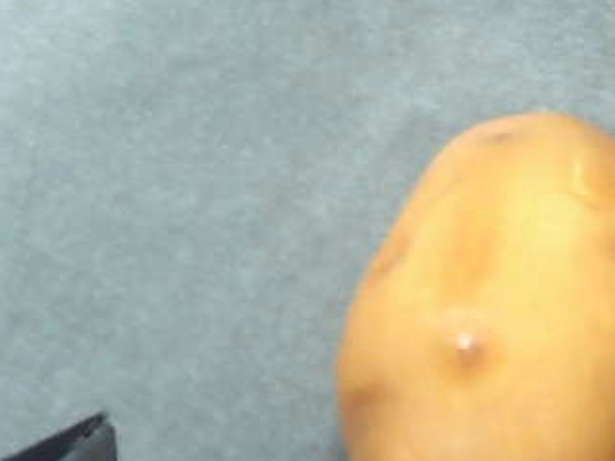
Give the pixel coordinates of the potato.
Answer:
(529, 348)

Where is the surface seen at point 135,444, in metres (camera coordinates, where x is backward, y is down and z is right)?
(-0.194, 0.047, -0.037)

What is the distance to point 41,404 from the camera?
0.21 meters

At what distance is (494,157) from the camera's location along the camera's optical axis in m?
0.14

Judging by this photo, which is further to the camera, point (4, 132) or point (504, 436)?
point (4, 132)

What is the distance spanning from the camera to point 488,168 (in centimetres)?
14.0

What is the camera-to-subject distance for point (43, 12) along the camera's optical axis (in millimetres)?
285

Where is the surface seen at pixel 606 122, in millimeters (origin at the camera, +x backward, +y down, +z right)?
(-201, -26, 71)

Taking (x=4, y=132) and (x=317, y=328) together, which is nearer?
(x=317, y=328)

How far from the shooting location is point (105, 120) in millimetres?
251

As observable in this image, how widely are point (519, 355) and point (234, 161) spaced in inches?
4.87

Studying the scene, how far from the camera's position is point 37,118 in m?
0.26

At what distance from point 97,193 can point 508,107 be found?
0.356 ft

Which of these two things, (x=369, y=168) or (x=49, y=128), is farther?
(x=49, y=128)

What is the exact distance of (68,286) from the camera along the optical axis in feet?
0.73

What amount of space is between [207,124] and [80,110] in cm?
4.1

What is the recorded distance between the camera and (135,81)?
256 mm

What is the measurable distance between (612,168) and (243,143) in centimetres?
11.6
